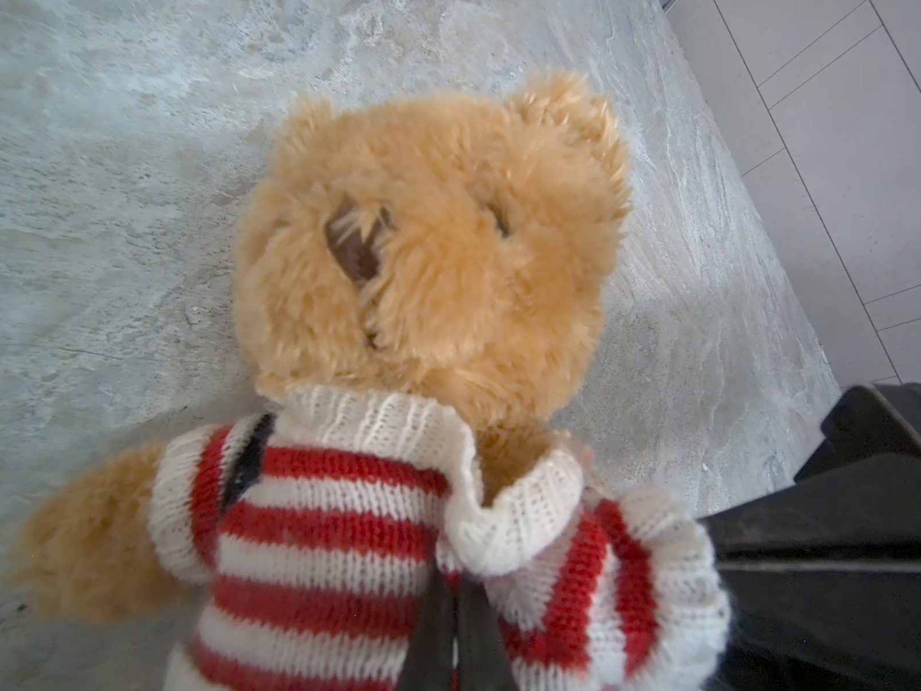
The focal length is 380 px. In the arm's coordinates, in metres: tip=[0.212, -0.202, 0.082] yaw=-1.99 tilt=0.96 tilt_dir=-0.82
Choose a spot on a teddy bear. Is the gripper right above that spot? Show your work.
Teddy bear: pixel (387, 514)
Going straight down, the gripper lands at: (450, 591)
Offset right in the picture ≈ -0.021 m
Offset up in the picture ≈ 0.016 m
Picture right, in the arm's axes = (cos(yaw), sin(yaw)) = (cos(-1.99), sin(-1.99)) = (-0.407, -0.913)
Picture up, in the arm's axes = (-sin(yaw), cos(yaw)) = (0.913, -0.407)
Move = offset right · picture right + offset up · picture up = -0.021 · (-0.407, -0.913) + 0.016 · (0.913, -0.407) = (0.023, 0.013) m
Goal = tip + move = (0.212, -0.202) + (0.023, 0.013) = (0.235, -0.189) m
Length of the move = √(0.023² + 0.013²) = 0.026 m
Lined up (within 0.02 m)? 0.026 ≥ 0.02, so no
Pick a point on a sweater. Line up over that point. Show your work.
Sweater: pixel (314, 505)
Going straight down, the gripper lands at: (450, 591)
Offset right in the picture ≈ -0.035 m
Offset up in the picture ≈ 0.017 m
Picture right, in the arm's axes = (cos(yaw), sin(yaw)) = (cos(-1.99), sin(-1.99)) = (-0.407, -0.913)
Picture up, in the arm's axes = (-sin(yaw), cos(yaw)) = (0.913, -0.407)
Move = offset right · picture right + offset up · picture up = -0.035 · (-0.407, -0.913) + 0.017 · (0.913, -0.407) = (0.030, 0.025) m
Goal = tip + move = (0.212, -0.202) + (0.030, 0.025) = (0.242, -0.177) m
Length of the move = √(0.030² + 0.025²) = 0.039 m
Lined up to begin with (within 0.02 m)? 0.039 ≥ 0.02, so no
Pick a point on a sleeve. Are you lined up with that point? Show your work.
Sleeve: pixel (198, 462)
Going straight down, the gripper lands at: (450, 591)
Offset right in the picture ≈ -0.060 m
Offset up in the picture ≈ 0.030 m
Picture right, in the arm's axes = (cos(yaw), sin(yaw)) = (cos(-1.99), sin(-1.99)) = (-0.407, -0.913)
Picture up, in the arm's axes = (-sin(yaw), cos(yaw)) = (0.913, -0.407)
Move = offset right · picture right + offset up · picture up = -0.060 · (-0.407, -0.913) + 0.030 · (0.913, -0.407) = (0.052, 0.043) m
Goal = tip + move = (0.212, -0.202) + (0.052, 0.043) = (0.264, -0.159) m
Length of the move = √(0.052² + 0.043²) = 0.067 m
Lined up (within 0.02 m)? 0.067 ≥ 0.02, so no
